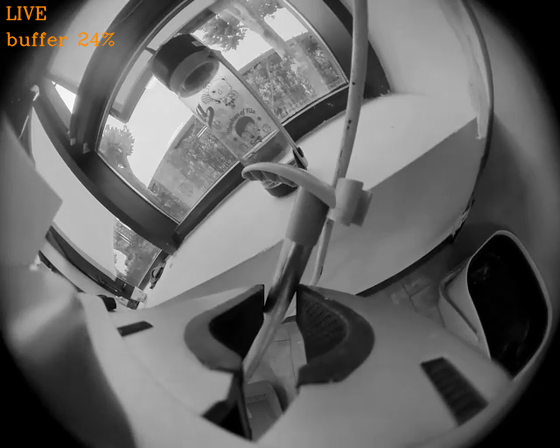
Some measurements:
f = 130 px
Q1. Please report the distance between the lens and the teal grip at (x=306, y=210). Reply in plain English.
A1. Estimated at 8 cm.

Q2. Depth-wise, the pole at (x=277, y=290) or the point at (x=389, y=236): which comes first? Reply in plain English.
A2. The pole at (x=277, y=290), by the look of it.

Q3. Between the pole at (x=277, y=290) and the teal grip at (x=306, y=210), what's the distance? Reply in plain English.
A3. That's roughly 6 cm.

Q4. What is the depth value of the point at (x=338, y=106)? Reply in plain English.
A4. It's about 26 cm away.

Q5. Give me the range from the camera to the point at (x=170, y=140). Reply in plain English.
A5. I'd say 34 cm.

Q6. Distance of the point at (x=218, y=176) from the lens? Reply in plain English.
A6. It's roughly 45 cm from the lens.

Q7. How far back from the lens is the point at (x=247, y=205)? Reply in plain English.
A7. It's about 25 cm away.

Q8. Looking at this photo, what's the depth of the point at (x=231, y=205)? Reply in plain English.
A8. The depth is 32 cm.

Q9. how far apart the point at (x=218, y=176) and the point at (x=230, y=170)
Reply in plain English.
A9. roughly 13 cm

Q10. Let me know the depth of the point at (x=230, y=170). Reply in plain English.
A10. Looks like 36 cm.

